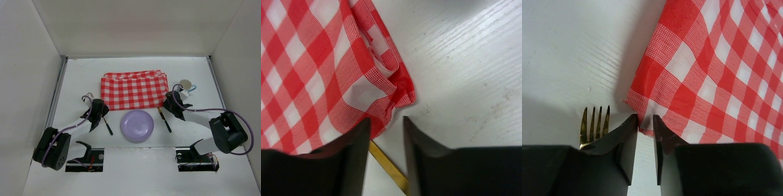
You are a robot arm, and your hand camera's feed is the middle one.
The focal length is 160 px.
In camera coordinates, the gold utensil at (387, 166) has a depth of 7.0 inches.
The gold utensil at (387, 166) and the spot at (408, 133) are 3.7 inches apart.
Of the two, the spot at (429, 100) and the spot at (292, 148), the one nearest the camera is the spot at (429, 100).
